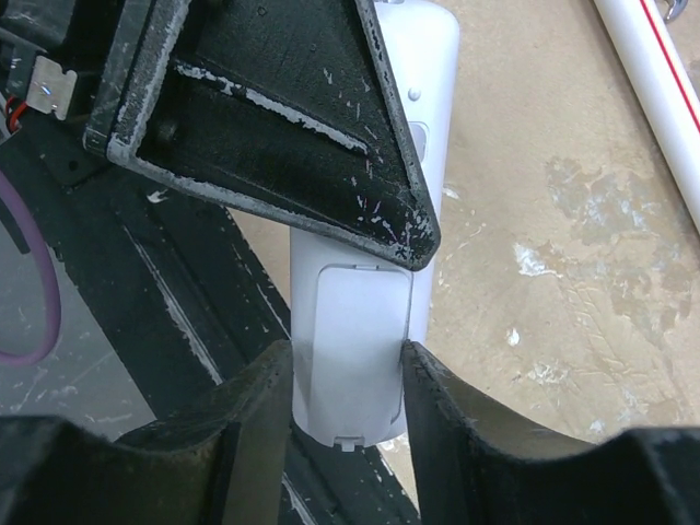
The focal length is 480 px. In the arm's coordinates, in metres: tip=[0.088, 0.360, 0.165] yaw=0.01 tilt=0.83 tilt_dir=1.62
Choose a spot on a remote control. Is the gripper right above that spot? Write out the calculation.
Remote control: at (357, 317)
Going straight down, the gripper lands at: (347, 352)
Gap right in the image ≈ 0.003 m
Gap up in the image ≈ 0.012 m
Image right, in the arm's axes = (cos(yaw), sin(yaw)) = (cos(0.01), sin(0.01)) = (1.000, 0.010)
Image up, in the arm's axes = (-sin(yaw), cos(yaw)) = (-0.010, 1.000)
Move = gap right · image right + gap up · image up = 0.003 · (1.000, 0.010) + 0.012 · (-0.010, 1.000) = (0.003, 0.012) m
New position = tip + move = (0.088, 0.360) + (0.003, 0.012) = (0.091, 0.372) m
Length of the move = √(0.003² + 0.012²) = 0.012 m
Lined up (within 0.02 m)? 0.012 < 0.02, so yes
